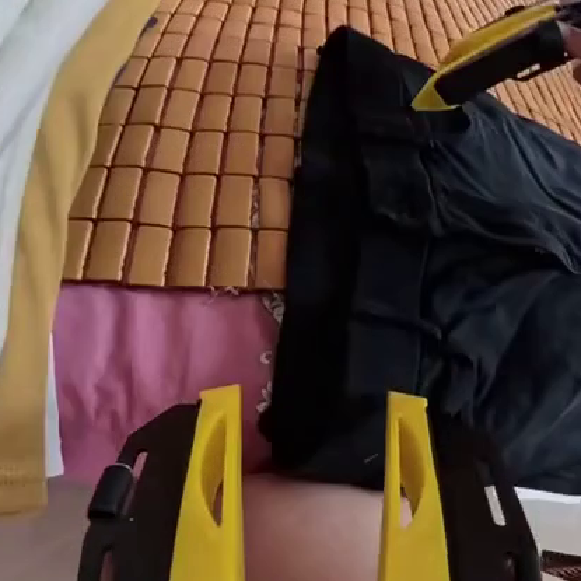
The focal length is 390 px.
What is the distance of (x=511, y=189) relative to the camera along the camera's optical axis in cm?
33.2

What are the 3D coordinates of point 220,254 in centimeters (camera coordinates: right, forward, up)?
(-4.6, 26.2, 2.5)

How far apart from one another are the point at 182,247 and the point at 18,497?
0.179 metres

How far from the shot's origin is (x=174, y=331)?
0.794 ft

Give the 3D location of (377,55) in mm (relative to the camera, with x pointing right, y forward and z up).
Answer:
(78, 354, 234)

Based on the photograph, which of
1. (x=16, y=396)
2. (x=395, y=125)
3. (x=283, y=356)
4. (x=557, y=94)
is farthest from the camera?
(x=557, y=94)

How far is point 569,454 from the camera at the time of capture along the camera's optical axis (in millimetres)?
272

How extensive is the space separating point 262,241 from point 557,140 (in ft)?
1.295

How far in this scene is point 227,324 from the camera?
249mm

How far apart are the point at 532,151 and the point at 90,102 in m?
0.403

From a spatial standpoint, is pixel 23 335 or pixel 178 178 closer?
pixel 23 335

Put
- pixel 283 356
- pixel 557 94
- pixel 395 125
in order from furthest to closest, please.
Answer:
pixel 557 94 → pixel 395 125 → pixel 283 356

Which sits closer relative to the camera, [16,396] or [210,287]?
[16,396]

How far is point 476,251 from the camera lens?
0.960 feet

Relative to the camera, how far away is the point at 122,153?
0.283 m

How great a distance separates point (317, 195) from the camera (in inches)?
11.23

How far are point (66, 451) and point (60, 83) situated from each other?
0.214 meters

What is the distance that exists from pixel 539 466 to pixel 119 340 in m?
0.338

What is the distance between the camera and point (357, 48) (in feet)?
1.159

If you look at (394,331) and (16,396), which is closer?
(16,396)

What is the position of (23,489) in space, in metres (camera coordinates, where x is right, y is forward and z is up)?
(-0.138, 0.155, -0.090)

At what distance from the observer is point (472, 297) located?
279 millimetres

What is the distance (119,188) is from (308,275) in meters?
0.149
